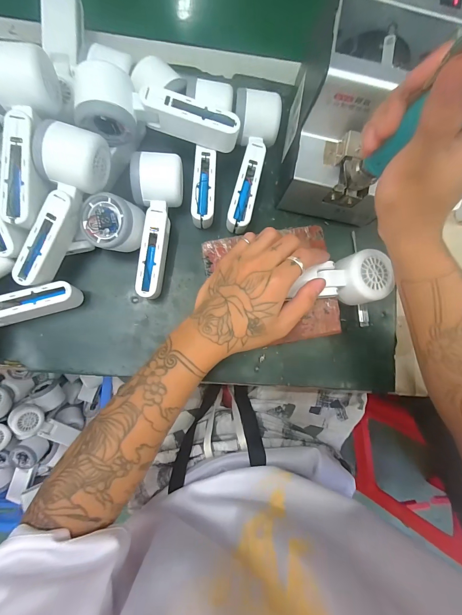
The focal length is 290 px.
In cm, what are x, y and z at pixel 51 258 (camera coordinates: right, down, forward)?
(-18.6, -5.1, 29.9)

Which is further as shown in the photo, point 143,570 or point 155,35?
point 155,35

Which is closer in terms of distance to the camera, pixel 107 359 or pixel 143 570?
pixel 143 570

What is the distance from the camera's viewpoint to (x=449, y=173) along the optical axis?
0.629 ft

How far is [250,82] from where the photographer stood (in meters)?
0.386

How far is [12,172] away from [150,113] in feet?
0.482

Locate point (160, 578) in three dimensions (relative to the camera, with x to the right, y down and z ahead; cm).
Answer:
(-6.1, 23.3, 24.8)

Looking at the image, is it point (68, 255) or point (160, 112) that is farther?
point (68, 255)

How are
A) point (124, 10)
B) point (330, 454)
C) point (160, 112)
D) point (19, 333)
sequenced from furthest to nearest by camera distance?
point (124, 10), point (330, 454), point (19, 333), point (160, 112)

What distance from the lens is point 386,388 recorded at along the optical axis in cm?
37.4

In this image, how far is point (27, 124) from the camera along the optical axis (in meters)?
0.270

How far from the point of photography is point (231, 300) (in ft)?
0.888

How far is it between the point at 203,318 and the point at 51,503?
21.0cm

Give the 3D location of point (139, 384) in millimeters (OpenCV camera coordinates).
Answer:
(-90, 75, 282)

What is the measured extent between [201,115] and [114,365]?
0.952 feet

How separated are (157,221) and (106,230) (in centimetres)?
5.5

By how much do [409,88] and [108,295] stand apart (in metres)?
0.340

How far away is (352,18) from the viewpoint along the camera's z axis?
0.279 meters

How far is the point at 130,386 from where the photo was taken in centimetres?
28.5

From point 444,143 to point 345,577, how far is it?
12.81 inches

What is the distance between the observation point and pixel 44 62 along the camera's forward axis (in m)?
0.279

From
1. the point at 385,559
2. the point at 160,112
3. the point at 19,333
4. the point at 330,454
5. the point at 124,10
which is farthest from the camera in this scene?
the point at 124,10

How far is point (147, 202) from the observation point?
334 millimetres
